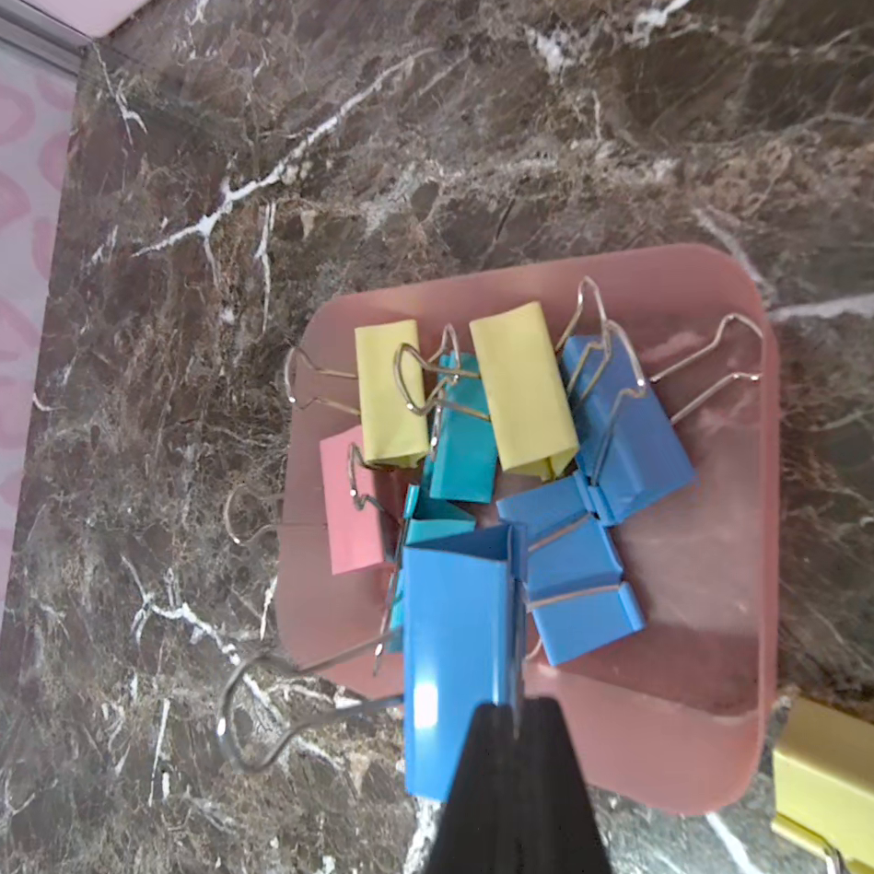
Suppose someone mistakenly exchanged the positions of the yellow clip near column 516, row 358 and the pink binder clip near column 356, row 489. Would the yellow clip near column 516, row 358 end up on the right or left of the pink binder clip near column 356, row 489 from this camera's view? left
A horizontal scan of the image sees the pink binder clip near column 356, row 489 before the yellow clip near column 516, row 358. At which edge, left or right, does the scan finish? right
